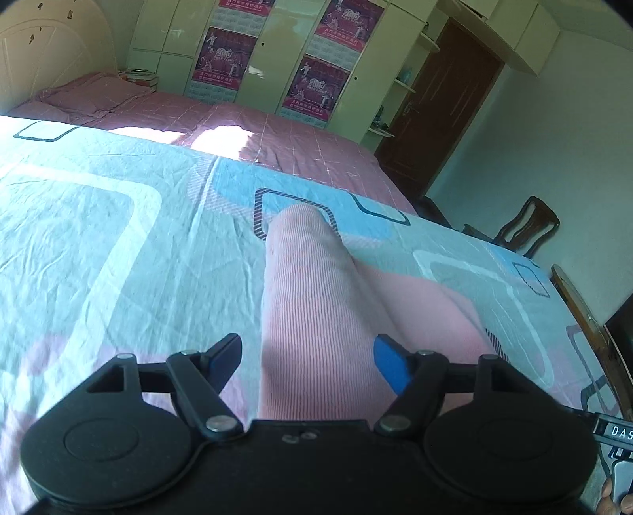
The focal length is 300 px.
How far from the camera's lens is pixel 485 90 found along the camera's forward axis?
2.390 meters

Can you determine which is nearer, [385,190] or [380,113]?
[385,190]

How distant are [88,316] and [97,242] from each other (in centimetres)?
7.6

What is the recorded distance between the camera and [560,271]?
4.889 feet

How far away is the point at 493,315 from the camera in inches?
14.47

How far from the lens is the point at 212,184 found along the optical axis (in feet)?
1.071

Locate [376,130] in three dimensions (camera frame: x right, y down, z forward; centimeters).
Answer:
(59.5, -125.2, 240.8)

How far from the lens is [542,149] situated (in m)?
1.848

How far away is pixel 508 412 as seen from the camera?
0.055 m

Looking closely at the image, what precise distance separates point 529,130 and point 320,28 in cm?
208.6

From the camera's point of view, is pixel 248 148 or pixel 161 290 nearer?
pixel 161 290

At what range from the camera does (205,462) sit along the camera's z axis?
0.047 metres

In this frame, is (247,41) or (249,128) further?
(247,41)

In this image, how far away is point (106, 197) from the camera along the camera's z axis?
241mm

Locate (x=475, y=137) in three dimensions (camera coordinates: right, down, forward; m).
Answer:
(1.863, -1.483, 2.704)

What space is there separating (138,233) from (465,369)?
258 mm

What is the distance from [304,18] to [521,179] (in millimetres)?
2267

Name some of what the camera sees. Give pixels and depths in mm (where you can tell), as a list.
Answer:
- small pink ribbed garment (313, 309)
- patterned bedsheet (119, 222): 228 mm
- pink cover (277, 139): 1272 mm
